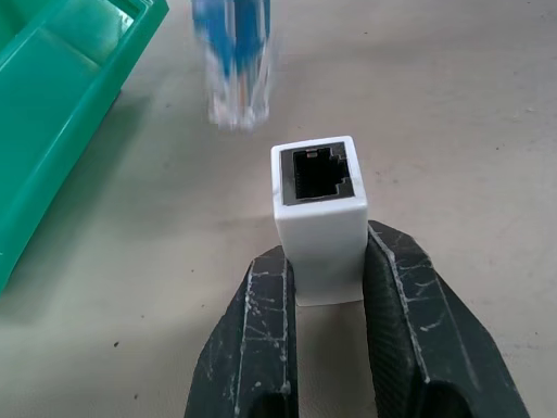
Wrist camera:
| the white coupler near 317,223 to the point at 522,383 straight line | 5.0 cm. |
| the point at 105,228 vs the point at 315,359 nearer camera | The point at 315,359. |
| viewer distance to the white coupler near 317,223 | 8.1 cm. |
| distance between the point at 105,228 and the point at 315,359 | 7.2 cm. |
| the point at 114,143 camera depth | 14.9 cm. |
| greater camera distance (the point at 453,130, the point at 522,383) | The point at 453,130. |
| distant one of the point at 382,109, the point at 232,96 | The point at 382,109. |
